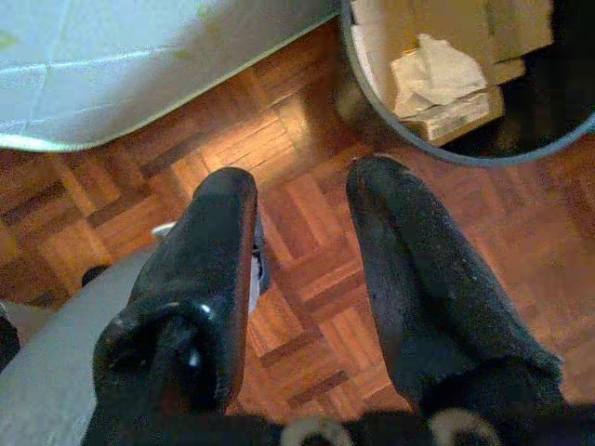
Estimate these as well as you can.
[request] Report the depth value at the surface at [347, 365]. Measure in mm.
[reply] Its depth is about 652 mm.
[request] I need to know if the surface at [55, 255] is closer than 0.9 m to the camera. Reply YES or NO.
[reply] YES.
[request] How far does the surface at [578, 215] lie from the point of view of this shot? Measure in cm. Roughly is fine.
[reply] About 65 cm from the camera.
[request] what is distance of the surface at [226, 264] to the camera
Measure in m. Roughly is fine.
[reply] Looks like 0.06 m.
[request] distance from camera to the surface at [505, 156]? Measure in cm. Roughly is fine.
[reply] Depth: 36 cm.
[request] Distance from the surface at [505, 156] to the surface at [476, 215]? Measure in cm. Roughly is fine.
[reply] Somewhere around 31 cm.
